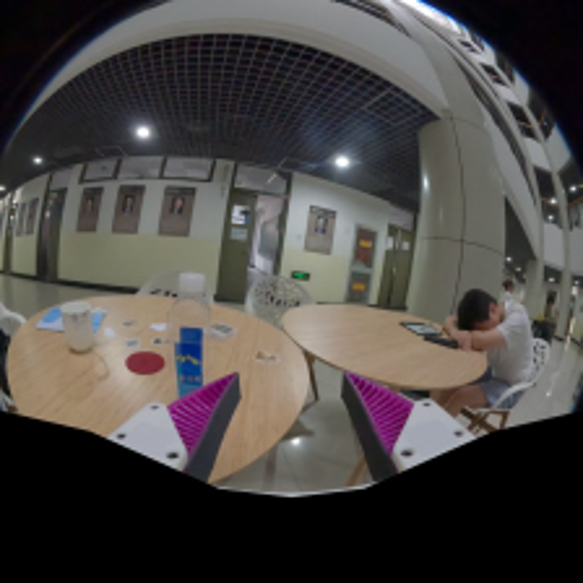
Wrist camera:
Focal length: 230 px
Prompt: how far away is the spot at pixel (212, 344) from the camera in this shot
(in millimeters) Just the number.
Response: 640

Prompt: Looking at this photo, what's the depth of the spot at pixel (425, 441)? (in millimeters) Just the number.
Response: 63

Prompt: What's the z-distance of the spot at pixel (435, 433) from the camera? (in millimeters) Just the number.
Response: 65

Prompt: Find the depth of the spot at pixel (165, 399). (in millimeters) Just the number.
Response: 348

Prompt: Checking: how far is the spot at pixel (435, 433) from the spot at pixel (425, 441)? (in millimeters) Just the number.
Response: 7

Prompt: Say how far the spot at pixel (212, 344) is from the spot at pixel (165, 399). (in millimeters) Just the number.
Response: 295

